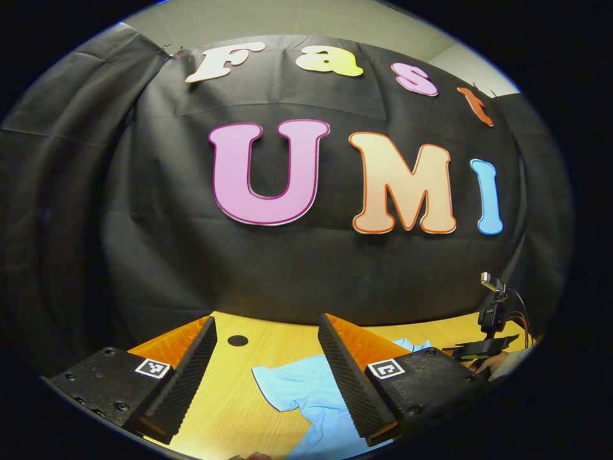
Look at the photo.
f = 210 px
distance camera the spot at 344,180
Maybe 47.5 centimetres.
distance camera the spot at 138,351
Maybe 6.0 centimetres.
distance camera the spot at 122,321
Maybe 46.0 centimetres.
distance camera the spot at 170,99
Maybe 47.6 centimetres.
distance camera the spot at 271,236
Maybe 48.1 centimetres.
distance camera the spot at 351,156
Maybe 47.7 centimetres.
